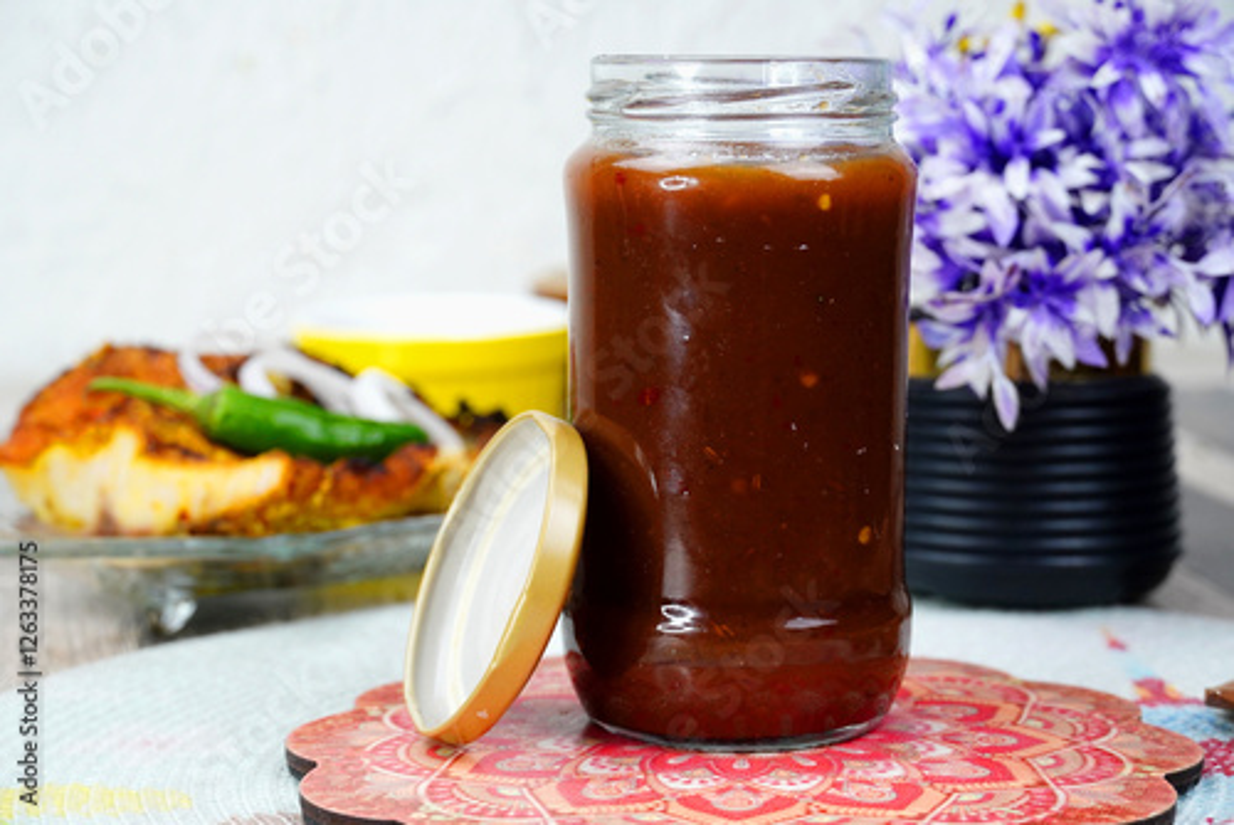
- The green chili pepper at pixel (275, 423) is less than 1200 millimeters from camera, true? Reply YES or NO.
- YES
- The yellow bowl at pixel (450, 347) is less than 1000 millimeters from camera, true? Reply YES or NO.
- YES
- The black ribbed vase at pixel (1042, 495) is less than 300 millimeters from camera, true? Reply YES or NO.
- NO
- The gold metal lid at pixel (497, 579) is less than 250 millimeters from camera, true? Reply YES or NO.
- NO
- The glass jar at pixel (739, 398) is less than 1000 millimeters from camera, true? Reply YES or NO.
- YES
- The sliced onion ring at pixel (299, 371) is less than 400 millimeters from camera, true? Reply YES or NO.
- NO
